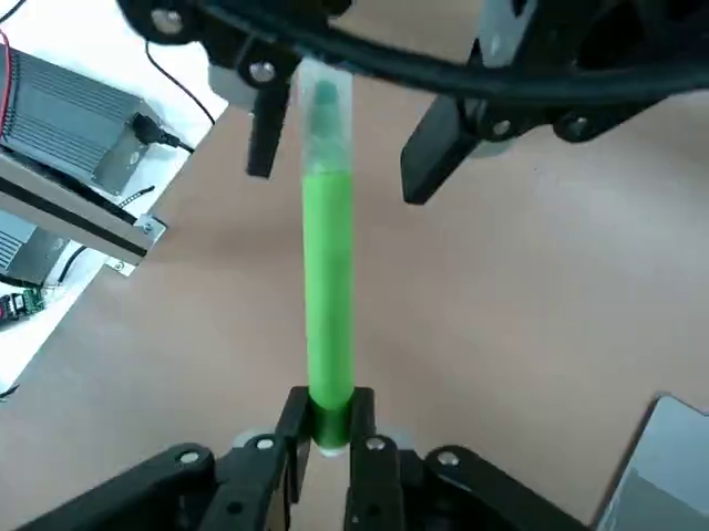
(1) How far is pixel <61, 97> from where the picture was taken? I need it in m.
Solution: 0.541 metres
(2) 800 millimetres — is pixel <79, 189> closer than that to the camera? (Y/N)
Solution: Y
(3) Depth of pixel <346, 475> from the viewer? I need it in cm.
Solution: 44.7 centimetres
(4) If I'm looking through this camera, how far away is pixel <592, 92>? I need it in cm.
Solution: 8.2 centimetres
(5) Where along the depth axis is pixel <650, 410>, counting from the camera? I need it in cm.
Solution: 43.1 centimetres
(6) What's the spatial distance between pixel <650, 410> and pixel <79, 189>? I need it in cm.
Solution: 68.3 centimetres
